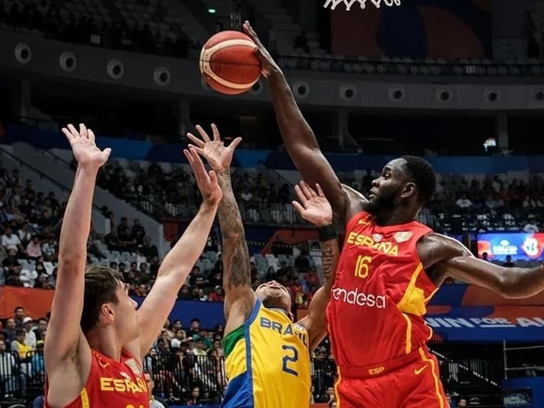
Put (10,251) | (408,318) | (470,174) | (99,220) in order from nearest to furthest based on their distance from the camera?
(408,318) → (10,251) → (99,220) → (470,174)

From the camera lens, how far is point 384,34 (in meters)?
30.3

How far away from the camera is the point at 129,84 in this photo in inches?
1005

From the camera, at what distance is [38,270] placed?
1642cm

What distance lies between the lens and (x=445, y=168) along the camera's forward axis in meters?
27.5

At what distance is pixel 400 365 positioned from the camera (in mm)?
4809

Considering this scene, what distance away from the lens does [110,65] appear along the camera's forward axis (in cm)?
2514

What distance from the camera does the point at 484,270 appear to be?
15.2 feet

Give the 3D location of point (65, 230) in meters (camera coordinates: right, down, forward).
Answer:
(-0.71, 0.09, 3.51)

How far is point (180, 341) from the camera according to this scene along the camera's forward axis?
15.0 m

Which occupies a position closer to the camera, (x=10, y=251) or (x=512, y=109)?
(x=10, y=251)

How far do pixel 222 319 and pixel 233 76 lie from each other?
495 inches

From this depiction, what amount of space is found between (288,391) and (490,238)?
756 inches

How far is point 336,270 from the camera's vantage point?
517 cm

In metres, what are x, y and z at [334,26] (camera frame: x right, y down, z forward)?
(1.85, -5.22, 29.92)

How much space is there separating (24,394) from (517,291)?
9115mm

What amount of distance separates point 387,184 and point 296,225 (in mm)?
19859

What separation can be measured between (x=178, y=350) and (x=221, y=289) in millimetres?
5014

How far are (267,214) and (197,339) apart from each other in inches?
382

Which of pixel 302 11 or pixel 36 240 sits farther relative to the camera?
pixel 302 11

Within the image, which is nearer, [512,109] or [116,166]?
[116,166]

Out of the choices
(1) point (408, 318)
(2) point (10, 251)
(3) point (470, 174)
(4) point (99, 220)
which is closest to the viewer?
(1) point (408, 318)

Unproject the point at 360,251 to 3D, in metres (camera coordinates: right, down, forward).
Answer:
(0.43, 0.23, 4.93)
